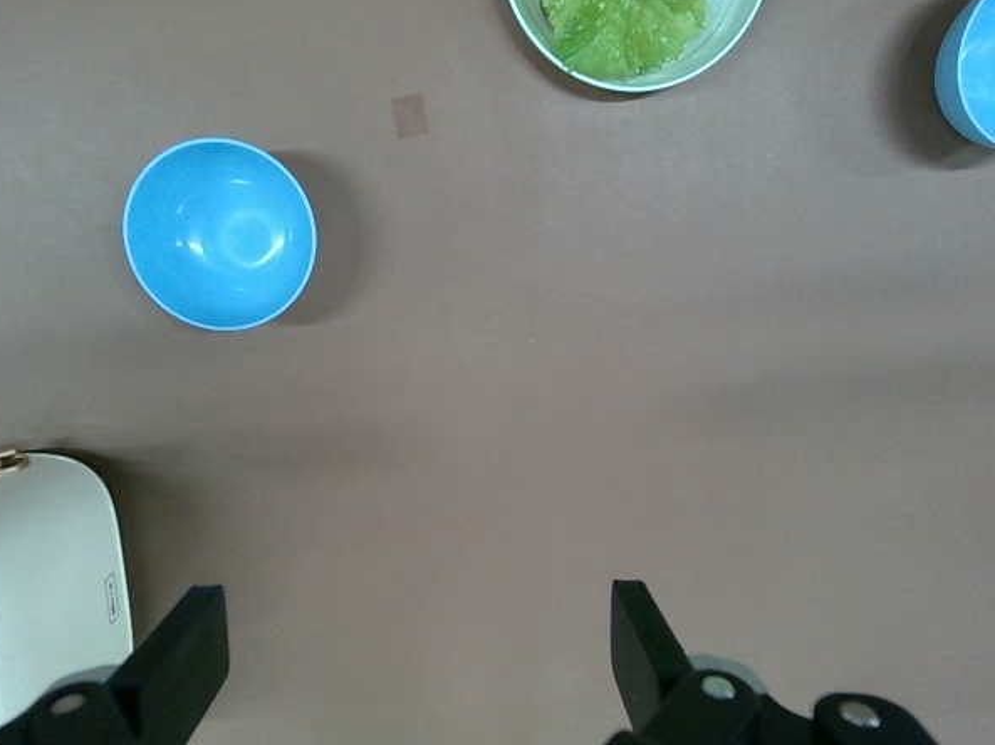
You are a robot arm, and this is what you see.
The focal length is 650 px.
How far across, left or right, is the blue bowl near <217, 224> from the jaws? No need to be exact. Reply in plain English.

Looks like 18 cm left.

wrist camera: gripper needs up or down to point at the blue bowl near <217, 224>? Reply in plain English.

Up, in the image.

Estimate the camera's range to the blue bowl near <217, 224>. No need to be exact. Reply in plain English.

The camera is 49 cm from the blue bowl near <217, 224>.

